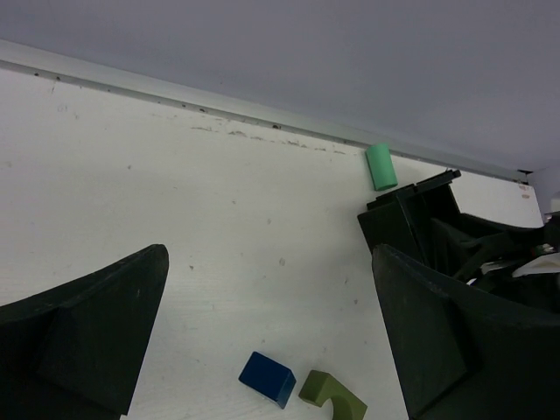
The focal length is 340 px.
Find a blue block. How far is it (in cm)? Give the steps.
Pixel: (263, 374)
Opposite edges: (245, 366), (291, 391)
Apparent size = sqrt((291 - 245)^2 + (391 - 366)^2) = 52 px
Physical size ≈ 5.0 cm
Distance from the camera = focal length * physical size / apparent size = 340 * 5.0 / 52 = 32.7 cm
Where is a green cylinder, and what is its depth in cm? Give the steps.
Pixel: (378, 155)
Opposite edges: (369, 170), (392, 164)
Apparent size = sqrt((392 - 369)^2 + (170 - 164)^2) = 24 px
Physical size ≈ 3.2 cm
Distance from the camera = focal length * physical size / apparent size = 340 * 3.2 / 24 = 45.3 cm
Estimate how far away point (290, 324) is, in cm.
35.6
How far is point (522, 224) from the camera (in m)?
0.66
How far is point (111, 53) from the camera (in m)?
0.33
